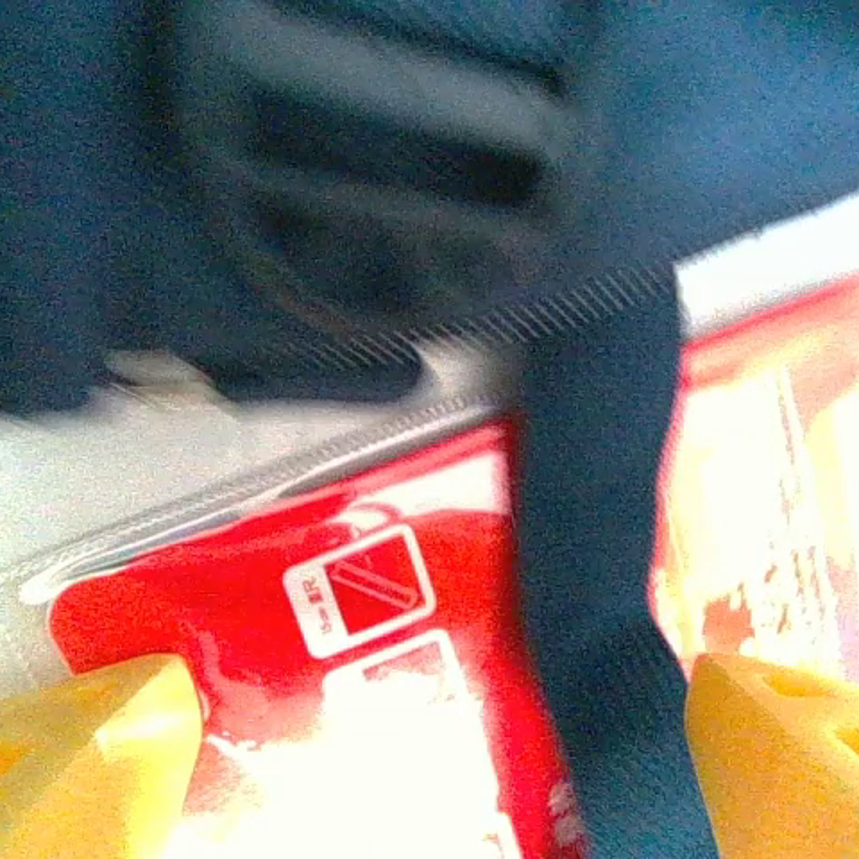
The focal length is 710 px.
Operator: Please state the horizontal and vertical adjustment that aligns the gripper's axis with the navy strap near x=596, y=537.
A: right by 24 mm and up by 12 mm
B: left by 24 mm and up by 12 mm
Robot: A: right by 24 mm and up by 12 mm
Operator: How far to go forward till I'm level with the navy strap near x=596, y=537? No need to be exact.
Robot: 18 mm
